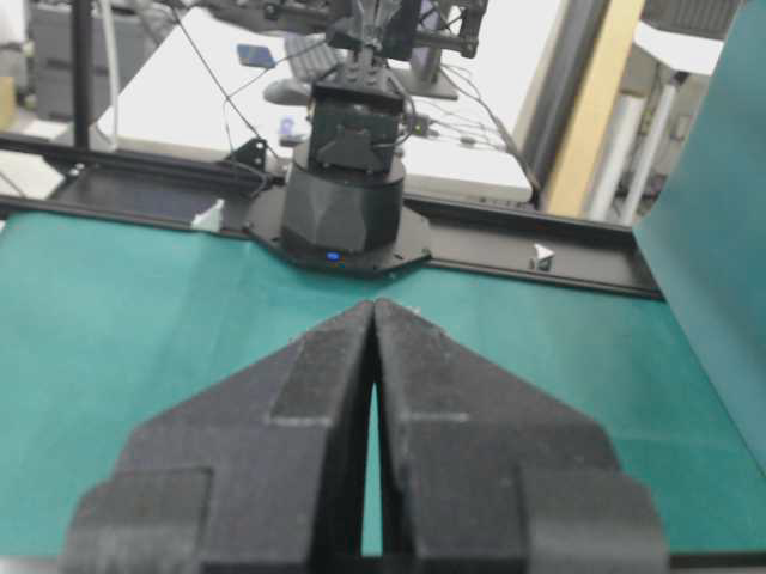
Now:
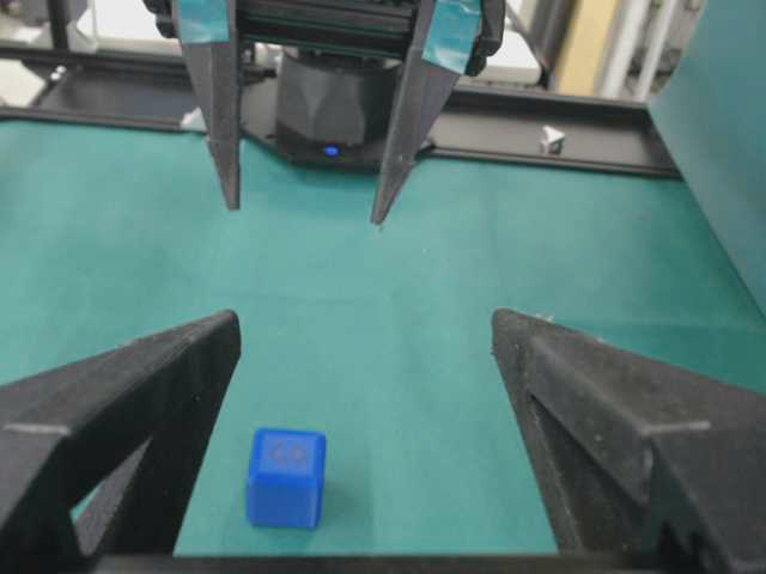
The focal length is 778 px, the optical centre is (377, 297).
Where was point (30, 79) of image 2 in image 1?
[49, 174]
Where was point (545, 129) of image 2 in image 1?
[535, 246]
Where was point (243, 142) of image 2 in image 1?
[249, 244]
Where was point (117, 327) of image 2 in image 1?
[119, 415]
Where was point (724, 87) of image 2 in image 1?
[703, 217]
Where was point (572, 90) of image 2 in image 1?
[561, 211]
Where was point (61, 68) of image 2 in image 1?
[80, 165]
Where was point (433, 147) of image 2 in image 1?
[429, 258]
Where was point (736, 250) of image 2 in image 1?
[715, 370]
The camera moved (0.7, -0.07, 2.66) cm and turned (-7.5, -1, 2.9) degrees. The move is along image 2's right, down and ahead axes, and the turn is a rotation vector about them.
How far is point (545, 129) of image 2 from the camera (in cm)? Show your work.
Match in image 1: (535, 246)
Lens distortion: small
Without the rotation = (535, 246) rotated by (7.5, 1, -2.9) degrees = (547, 133)
Parallax in y = 133 - 129 = 4 px, too small to triangulate
Depth by eye ≈ 78.6 cm
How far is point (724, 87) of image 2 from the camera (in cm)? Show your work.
Match in image 1: (703, 217)
Lens distortion: small
Without the rotation = (703, 217) rotated by (7.5, 1, -2.9) degrees = (720, 94)
Parallax in y = 94 - 87 = 7 px, too small to triangulate
Depth by eye ≈ 70.5 cm
